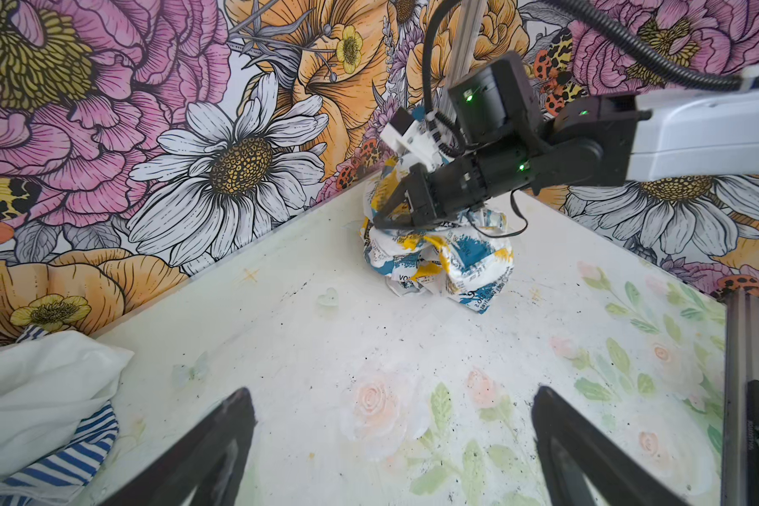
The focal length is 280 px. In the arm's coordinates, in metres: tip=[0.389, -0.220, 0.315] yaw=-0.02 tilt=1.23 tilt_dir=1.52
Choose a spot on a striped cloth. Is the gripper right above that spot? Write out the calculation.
Striped cloth: pixel (63, 468)
Spot straight below the gripper: (370, 496)
Gap right in the picture ≈ -0.303 m
Gap up in the picture ≈ 0.020 m
Picture right, in the arm's axes = (cos(yaw), sin(yaw)) = (cos(-0.02), sin(-0.02)) = (1.000, -0.020)
Picture up, in the arm's axes = (-sin(yaw), cos(yaw)) = (0.020, 1.000)
Move = gap right × picture right + gap up × picture up = -0.303 × (1.000, -0.020) + 0.020 × (0.020, 1.000) = (-0.303, 0.026) m
New position = tip + move = (0.389, -0.220) + (-0.303, 0.026) = (0.086, -0.194) m
Distance to move = √((-0.303)² + 0.026²) = 0.304 m
Lined up (within 0.02 m)? 0.304 ≥ 0.02, so no
